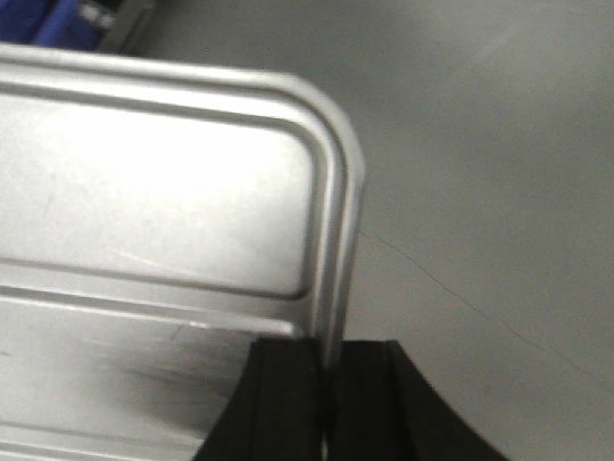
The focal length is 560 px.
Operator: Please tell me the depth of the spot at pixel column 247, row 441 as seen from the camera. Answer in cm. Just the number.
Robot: 8.2
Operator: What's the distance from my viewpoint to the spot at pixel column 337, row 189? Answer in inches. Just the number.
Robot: 4.3
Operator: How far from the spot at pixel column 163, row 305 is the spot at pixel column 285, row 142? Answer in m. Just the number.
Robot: 0.045
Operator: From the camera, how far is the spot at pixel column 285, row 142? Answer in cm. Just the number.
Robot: 11.0
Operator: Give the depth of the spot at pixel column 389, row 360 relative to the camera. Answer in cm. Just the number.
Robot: 10.4
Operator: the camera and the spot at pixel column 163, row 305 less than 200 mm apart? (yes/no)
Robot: yes
